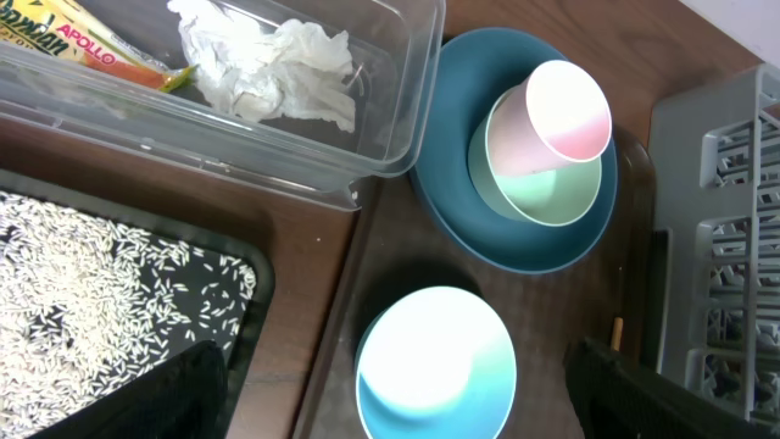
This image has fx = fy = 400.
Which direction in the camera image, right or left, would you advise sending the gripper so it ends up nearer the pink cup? right
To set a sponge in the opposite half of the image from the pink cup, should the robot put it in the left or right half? left
